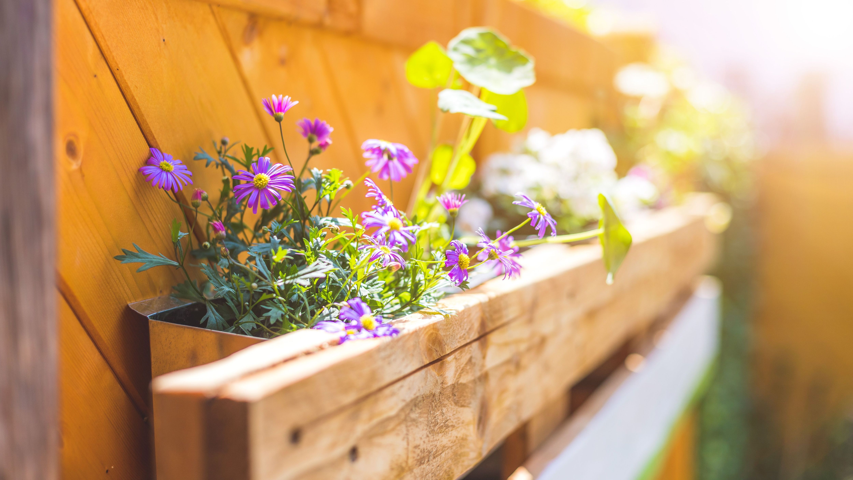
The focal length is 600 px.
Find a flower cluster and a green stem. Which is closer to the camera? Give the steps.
Flower cluster: pixel (317, 242), depth ≈ 35.1 cm
Green stem: pixel (560, 238), depth ≈ 43.8 cm
Compare the depths: 35.1 < 43.8
Closer to the camera: flower cluster
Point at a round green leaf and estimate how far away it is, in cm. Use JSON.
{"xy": [612, 238], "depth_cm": 43.3}
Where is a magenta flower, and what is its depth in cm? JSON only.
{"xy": [357, 323], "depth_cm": 31.9}
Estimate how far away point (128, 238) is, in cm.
37.1
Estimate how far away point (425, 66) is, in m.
0.470
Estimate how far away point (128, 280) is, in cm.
37.1
